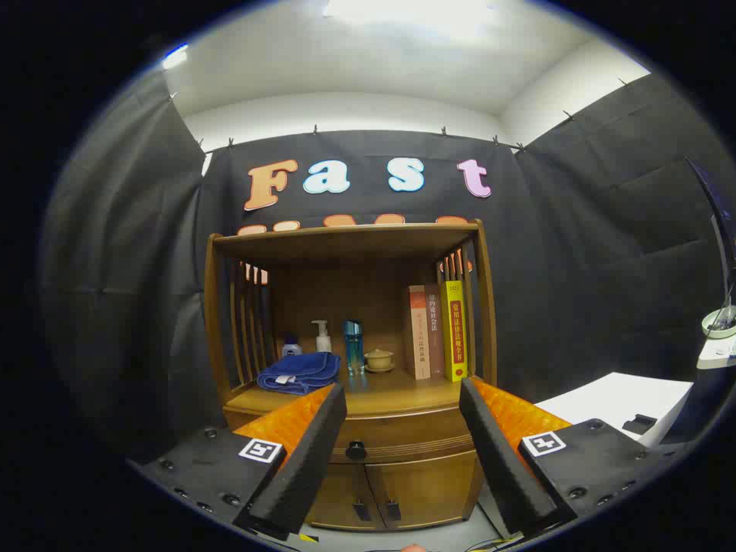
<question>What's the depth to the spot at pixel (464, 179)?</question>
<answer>1.359 meters</answer>
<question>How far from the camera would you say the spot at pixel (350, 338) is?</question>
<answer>0.797 meters</answer>
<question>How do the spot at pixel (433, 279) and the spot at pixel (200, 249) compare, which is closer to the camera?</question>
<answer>the spot at pixel (433, 279)</answer>
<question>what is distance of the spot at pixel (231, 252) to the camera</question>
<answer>0.601 meters</answer>
